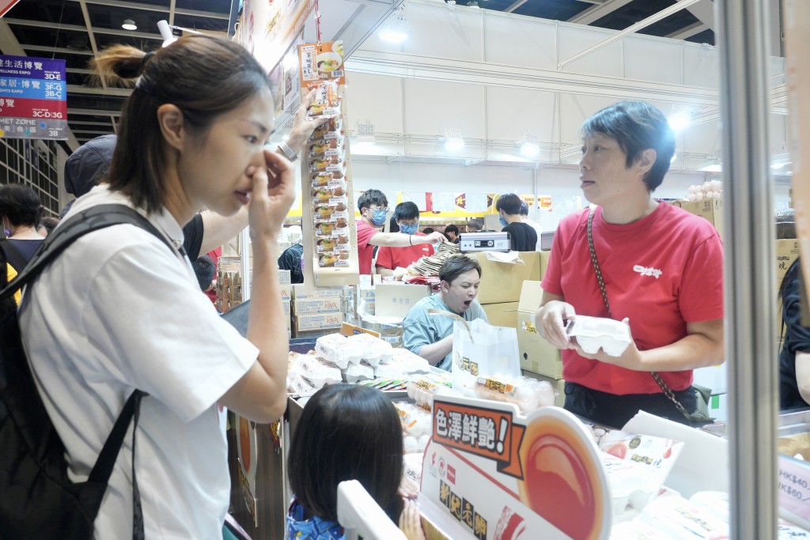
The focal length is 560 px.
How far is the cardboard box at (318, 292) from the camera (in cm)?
373.6
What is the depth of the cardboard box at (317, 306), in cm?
373.0
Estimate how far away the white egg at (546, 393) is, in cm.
143.8
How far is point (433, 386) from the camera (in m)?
1.983
